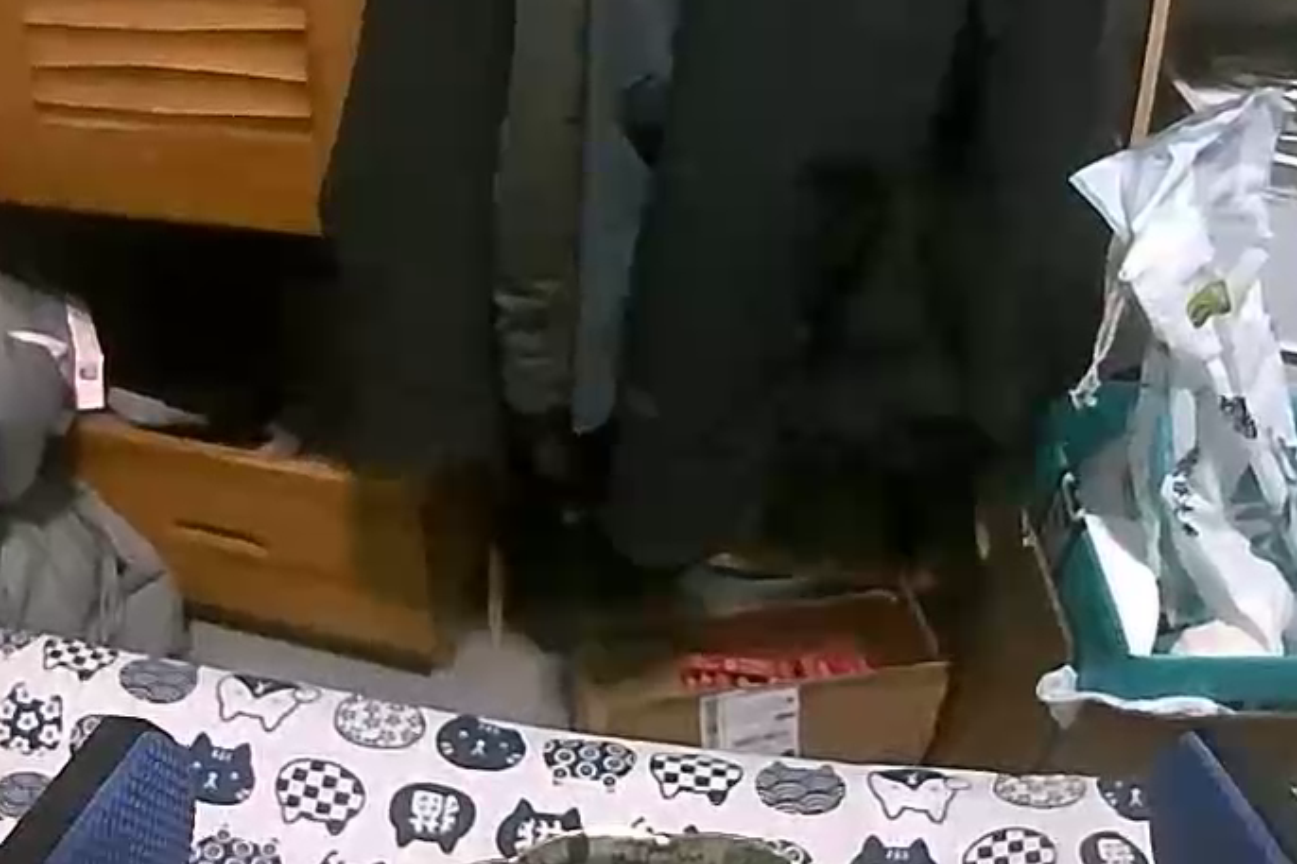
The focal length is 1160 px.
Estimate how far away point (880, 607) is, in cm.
93.0
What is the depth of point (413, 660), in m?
1.012
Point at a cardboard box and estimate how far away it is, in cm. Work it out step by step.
Pixel: (626, 687)
Endpoints: (573, 676), (948, 676)
Apparent size = 948 - 573 = 375 px
Real size: about 30.1 cm
Distance = focal length * real size / apparent size = 1160 * 30.1 / 375 = 93.1 cm
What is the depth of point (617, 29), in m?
0.594
